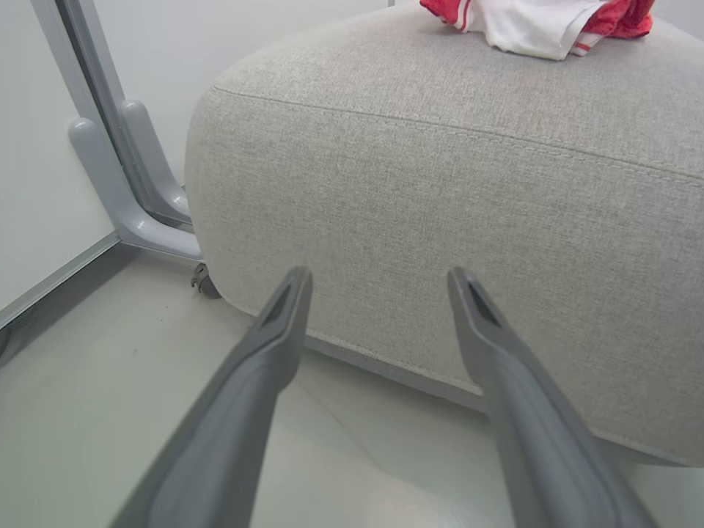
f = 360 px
Operator: Give the depth of the spot at x=345, y=225 relative to the camera.
Robot: 26.5 cm
Operator: Tell me the distance between the spot at x=125, y=113 and the spot at x=228, y=133.
Robot: 35.5 cm
Operator: I'd like the distance from the camera to the spot at x=671, y=252.
Robot: 18.1 cm
Operator: Kindly provide the distance between the spot at x=671, y=252 and the spot at x=345, y=225.
Robot: 20.4 cm
